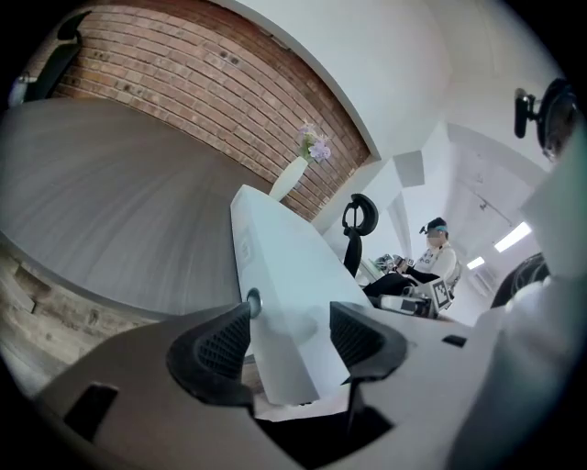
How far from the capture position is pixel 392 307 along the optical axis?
0.181 m

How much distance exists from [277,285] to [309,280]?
3.9cm

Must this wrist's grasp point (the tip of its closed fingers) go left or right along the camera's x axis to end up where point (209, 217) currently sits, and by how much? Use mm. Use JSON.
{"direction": "left", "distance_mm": 157}

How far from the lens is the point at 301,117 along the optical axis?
2.174 feet

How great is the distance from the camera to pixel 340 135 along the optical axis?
801 millimetres

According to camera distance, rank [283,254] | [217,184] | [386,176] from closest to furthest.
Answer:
[283,254] < [217,184] < [386,176]

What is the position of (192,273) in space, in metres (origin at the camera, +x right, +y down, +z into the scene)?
(-0.116, 0.044, 0.135)

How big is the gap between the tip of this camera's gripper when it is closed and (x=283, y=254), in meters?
0.050

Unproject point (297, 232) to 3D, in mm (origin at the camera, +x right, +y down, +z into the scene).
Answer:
(7, -3, 212)

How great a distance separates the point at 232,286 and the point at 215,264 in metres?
0.037

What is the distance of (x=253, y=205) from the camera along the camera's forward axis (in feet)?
0.609

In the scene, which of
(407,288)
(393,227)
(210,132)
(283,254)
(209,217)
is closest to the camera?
(283,254)

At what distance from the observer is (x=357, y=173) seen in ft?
3.304

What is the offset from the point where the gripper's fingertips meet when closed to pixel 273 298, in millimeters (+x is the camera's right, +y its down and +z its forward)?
(-24, -1, -4)

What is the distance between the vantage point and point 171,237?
0.145 metres

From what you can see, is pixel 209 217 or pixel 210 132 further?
pixel 210 132

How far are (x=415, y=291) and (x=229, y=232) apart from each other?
0.408 metres

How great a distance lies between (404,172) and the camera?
896 mm

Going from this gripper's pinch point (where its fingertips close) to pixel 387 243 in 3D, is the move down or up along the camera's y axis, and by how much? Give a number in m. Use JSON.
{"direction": "down", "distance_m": 0.099}

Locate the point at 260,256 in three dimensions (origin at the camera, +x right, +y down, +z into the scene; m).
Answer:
(-0.031, 0.021, 0.130)

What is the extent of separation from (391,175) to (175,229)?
50.77 inches

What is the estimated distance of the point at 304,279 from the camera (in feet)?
0.443

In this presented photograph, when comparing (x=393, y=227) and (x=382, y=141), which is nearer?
(x=382, y=141)

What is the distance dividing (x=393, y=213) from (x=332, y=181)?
1.198 meters

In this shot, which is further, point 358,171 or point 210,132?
point 358,171

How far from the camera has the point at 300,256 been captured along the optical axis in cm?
15.8

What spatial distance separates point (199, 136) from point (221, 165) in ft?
1.019
